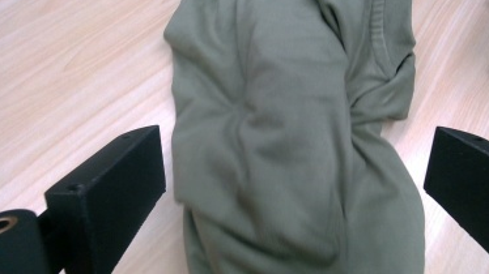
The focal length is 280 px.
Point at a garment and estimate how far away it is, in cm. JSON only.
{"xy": [286, 131], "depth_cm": 13.1}
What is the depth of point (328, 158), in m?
0.126
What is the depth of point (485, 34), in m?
0.271
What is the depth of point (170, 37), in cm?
21.7
